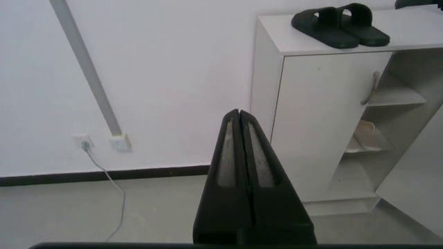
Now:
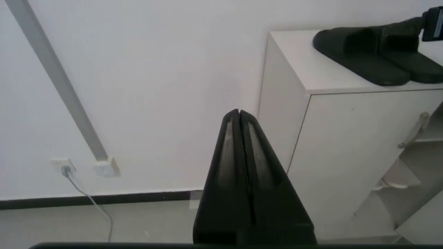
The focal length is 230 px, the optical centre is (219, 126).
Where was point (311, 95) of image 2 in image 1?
[285, 56]
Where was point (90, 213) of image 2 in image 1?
[105, 189]
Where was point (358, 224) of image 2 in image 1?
[342, 188]
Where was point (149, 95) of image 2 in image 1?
[159, 75]
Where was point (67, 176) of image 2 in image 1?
[86, 150]
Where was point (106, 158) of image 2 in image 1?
[120, 134]
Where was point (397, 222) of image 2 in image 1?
[376, 184]
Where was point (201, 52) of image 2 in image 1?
[202, 36]
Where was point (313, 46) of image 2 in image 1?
[292, 25]
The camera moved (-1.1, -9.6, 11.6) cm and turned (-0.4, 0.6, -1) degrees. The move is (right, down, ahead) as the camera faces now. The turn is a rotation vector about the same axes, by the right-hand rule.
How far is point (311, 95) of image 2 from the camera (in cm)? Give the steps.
Same point in image 1: (285, 56)
Lens distortion: small
With the camera's turn undone = (285, 56) rotated by (0.4, -0.6, 1) degrees = (284, 56)
Parallax in y = 56 - 95 = -39 px
Pixels from centre = 56 - 126 = -70 px
Depth = (focal length * move down - pixels from centre * move ahead) / parallax = (230 * (-9.6) - (-70) * 11.6) / (-39) = (-2208 - (-812)) / (-39) = -1396 / (-39) = 35.8 cm
